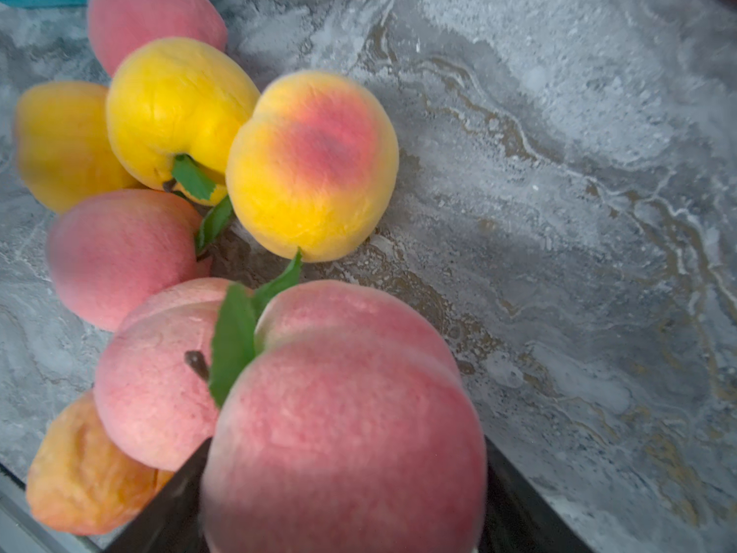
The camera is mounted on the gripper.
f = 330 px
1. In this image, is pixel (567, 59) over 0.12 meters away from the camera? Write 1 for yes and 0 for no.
1
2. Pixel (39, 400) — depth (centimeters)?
24.1 centimeters
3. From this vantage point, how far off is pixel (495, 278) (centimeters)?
16.4 centimeters
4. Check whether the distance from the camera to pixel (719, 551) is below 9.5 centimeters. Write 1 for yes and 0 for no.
0
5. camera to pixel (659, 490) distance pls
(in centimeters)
13.8 centimeters
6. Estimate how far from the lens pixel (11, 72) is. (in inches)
12.6 inches
